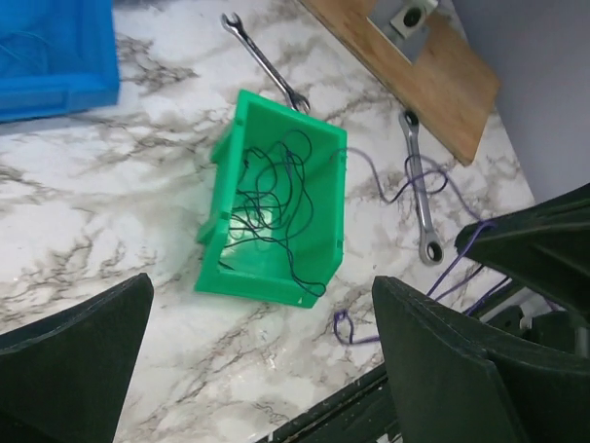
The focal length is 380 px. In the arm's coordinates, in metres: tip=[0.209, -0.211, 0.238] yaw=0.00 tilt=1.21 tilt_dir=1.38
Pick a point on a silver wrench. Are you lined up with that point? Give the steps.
Silver wrench: at (430, 250)
Going straight down, the gripper lands at: (159, 323)
Error right in the picture ≈ 0.355 m
Error up in the picture ≈ 0.109 m
Picture right, in the arm's axes = (cos(yaw), sin(yaw)) = (cos(0.00), sin(0.00)) = (1.000, 0.000)
Picture up, in the arm's axes = (-sin(yaw), cos(yaw)) = (0.000, 1.000)
Move = error right × picture right + error up × picture up = 0.355 × (1.000, 0.000) + 0.109 × (0.000, 1.000) = (0.355, 0.109) m
New position = tip + move = (0.209, -0.211) + (0.355, 0.109) = (0.564, -0.102) m
Distance to move = √(0.355² + 0.109²) = 0.371 m
Lined up (within 0.02 m)? 0.371 ≥ 0.02, so no
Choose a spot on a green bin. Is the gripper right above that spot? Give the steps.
Green bin: at (262, 267)
Going straight down, the gripper lands at: (159, 323)
Error right in the picture ≈ 0.100 m
Error up in the picture ≈ 0.061 m
Picture right, in the arm's axes = (cos(yaw), sin(yaw)) = (cos(0.00), sin(0.00)) = (1.000, 0.000)
Picture up, in the arm's axes = (-sin(yaw), cos(yaw)) = (0.000, 1.000)
Move = error right × picture right + error up × picture up = 0.100 × (1.000, 0.000) + 0.061 × (0.000, 1.000) = (0.100, 0.061) m
New position = tip + move = (0.209, -0.211) + (0.100, 0.061) = (0.309, -0.150) m
Distance to move = √(0.100² + 0.061²) = 0.117 m
Lined up (within 0.02 m)? 0.117 ≥ 0.02, so no
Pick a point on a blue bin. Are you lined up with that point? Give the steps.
Blue bin: at (41, 55)
Going straight down, the gripper lands at: (159, 323)
Error right in the picture ≈ -0.127 m
Error up in the picture ≈ 0.231 m
Picture right, in the arm's axes = (cos(yaw), sin(yaw)) = (cos(0.00), sin(0.00)) = (1.000, 0.000)
Picture up, in the arm's axes = (-sin(yaw), cos(yaw)) = (0.000, 1.000)
Move = error right × picture right + error up × picture up = -0.127 × (1.000, 0.000) + 0.231 × (0.000, 1.000) = (-0.127, 0.231) m
New position = tip + move = (0.209, -0.211) + (-0.127, 0.231) = (0.082, 0.020) m
Distance to move = √((-0.127)² + 0.231²) = 0.264 m
Lined up (within 0.02 m)? 0.264 ≥ 0.02, so no
